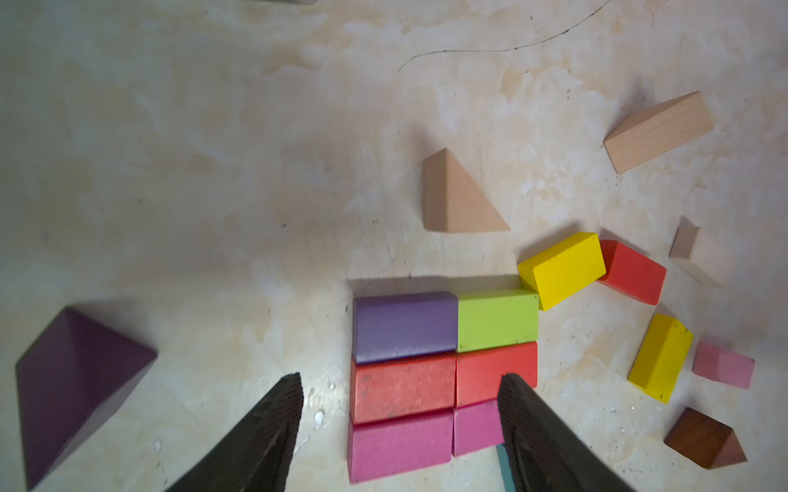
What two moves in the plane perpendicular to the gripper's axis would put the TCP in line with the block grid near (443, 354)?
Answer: Right: 2.9 centimeters / down: 4.6 centimeters.
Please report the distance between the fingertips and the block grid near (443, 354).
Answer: 7.7 centimeters.
